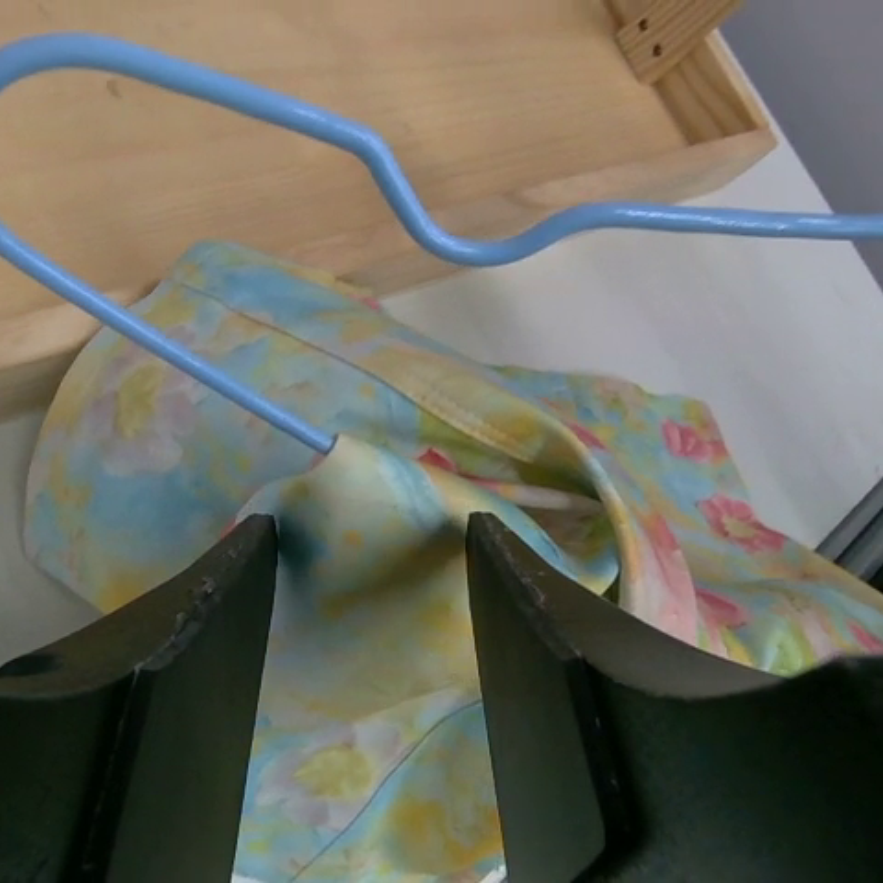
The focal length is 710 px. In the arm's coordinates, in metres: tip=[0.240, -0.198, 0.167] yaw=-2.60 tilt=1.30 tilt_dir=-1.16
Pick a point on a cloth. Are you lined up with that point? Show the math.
Cloth: pixel (372, 699)
Where the gripper would land if it went straight down: (366, 526)
Error right in the picture ≈ 0.015 m
Error up in the picture ≈ -0.033 m
Picture right, in the arm's axes = (cos(yaw), sin(yaw)) = (cos(-2.60), sin(-2.60)) = (-0.857, -0.516)
Picture up, in the arm's axes = (-sin(yaw), cos(yaw)) = (0.516, -0.857)
Move = error right × picture right + error up × picture up = 0.015 × (-0.857, -0.516) + (-0.033) × (0.516, -0.857) = (-0.030, 0.021) m
New position = tip + move = (0.240, -0.198) + (-0.030, 0.021) = (0.210, -0.177) m
Distance to move = √((-0.030)² + 0.021²) = 0.037 m
Lined up (within 0.02 m)? 0.037 ≥ 0.02, so no
